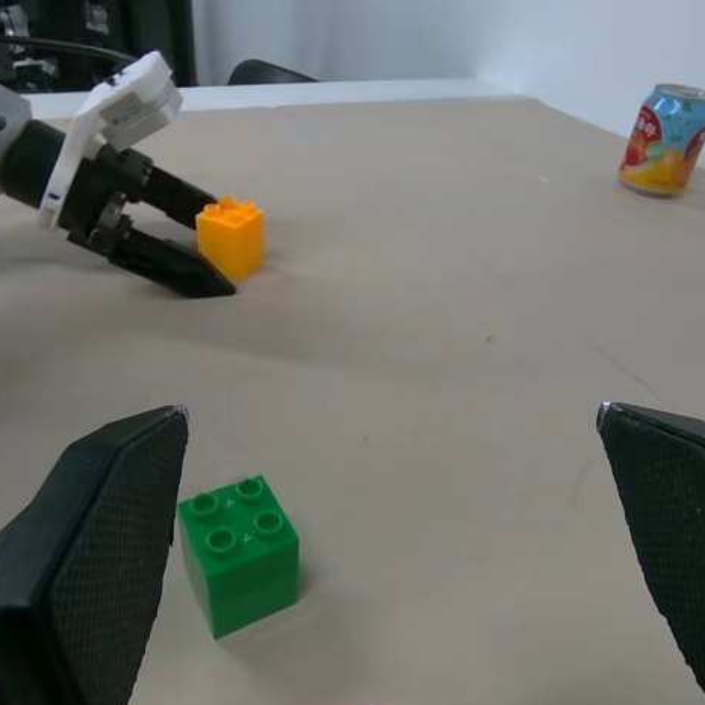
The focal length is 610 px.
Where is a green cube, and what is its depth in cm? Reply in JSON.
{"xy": [241, 554], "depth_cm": 17.8}
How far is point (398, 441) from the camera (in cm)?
27.0
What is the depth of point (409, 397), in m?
0.295
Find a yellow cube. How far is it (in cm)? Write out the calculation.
Pixel: (230, 238)
Edges: (230, 197), (230, 280)
Size in pixels = 280 - 197 = 83 px
True size: about 5.0 cm
Distance = focal length * true size / size in pixels = 610 * 5.0 / 83 = 36.7 cm
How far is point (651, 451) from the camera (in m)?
0.086
